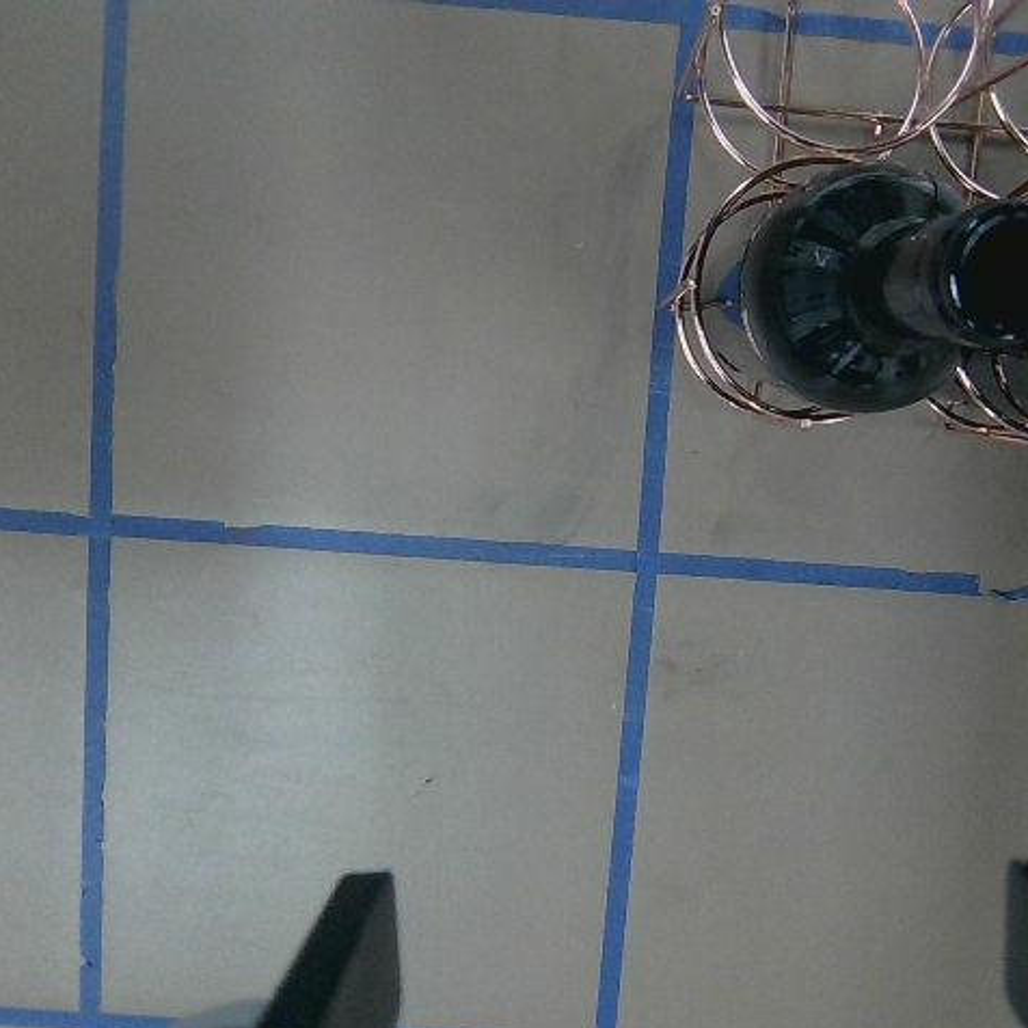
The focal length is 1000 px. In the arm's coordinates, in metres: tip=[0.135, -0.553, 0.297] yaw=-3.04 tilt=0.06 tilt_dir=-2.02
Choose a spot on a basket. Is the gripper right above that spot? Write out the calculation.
Basket: pixel (830, 87)
Where the gripper would land: (626, 608)
Gap right in the picture ≈ 0.093 m
Gap up in the picture ≈ 0.227 m
Picture right, in the arm's axes = (cos(yaw), sin(yaw)) = (cos(-3.04), sin(-3.04)) = (-0.995, -0.101)
Picture up, in the arm's axes = (-sin(yaw), cos(yaw)) = (0.101, -0.995)
Move = gap right × picture right + gap up × picture up = 0.093 × (-0.995, -0.101) + 0.227 × (0.101, -0.995) = (-0.070, -0.235) m
Goal = tip + move = (0.135, -0.553) + (-0.070, -0.235) = (0.065, -0.788) m
Distance to move = √((-0.070)² + (-0.235)²) = 0.245 m
Lined up (within 0.02 m)? 0.245 ≥ 0.02, so no
